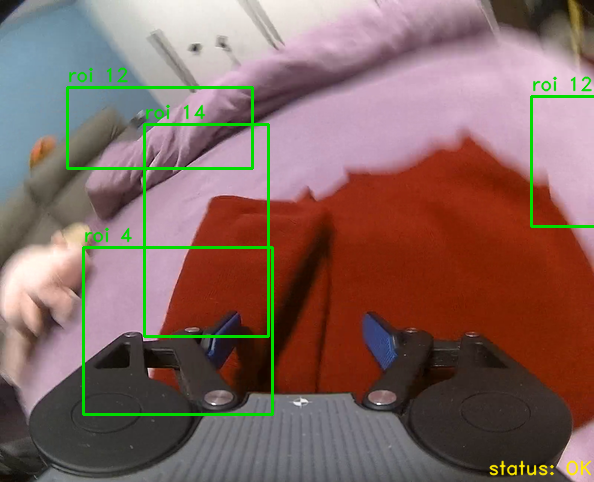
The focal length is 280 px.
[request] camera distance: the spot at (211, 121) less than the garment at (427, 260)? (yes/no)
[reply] no
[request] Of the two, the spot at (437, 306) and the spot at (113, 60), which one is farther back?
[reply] the spot at (113, 60)
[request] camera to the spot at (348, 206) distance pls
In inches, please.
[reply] 8.2 in
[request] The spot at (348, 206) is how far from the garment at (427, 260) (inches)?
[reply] 3.4 in
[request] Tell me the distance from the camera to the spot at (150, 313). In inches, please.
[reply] 13.6 in
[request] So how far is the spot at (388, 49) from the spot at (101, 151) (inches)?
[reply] 68.3 in
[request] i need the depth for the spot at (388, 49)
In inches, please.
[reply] 19.4 in
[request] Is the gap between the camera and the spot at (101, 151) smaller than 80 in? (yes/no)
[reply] yes
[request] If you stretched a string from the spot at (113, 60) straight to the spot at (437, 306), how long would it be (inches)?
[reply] 112.1 in
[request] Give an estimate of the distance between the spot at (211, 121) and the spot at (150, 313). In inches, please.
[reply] 23.9 in
